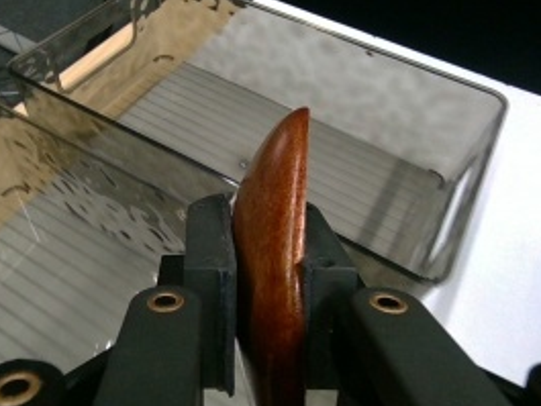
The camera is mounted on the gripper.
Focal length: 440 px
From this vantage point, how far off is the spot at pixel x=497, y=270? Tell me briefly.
30.2 cm.

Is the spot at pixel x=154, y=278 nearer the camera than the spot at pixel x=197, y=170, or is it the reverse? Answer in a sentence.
Pretty sure it's the spot at pixel x=197, y=170.

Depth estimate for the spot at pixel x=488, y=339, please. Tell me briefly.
27.2 cm or so.

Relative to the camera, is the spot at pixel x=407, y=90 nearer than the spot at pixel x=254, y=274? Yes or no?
No.

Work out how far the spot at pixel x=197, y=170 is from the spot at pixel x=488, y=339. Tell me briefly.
roughly 19.4 cm

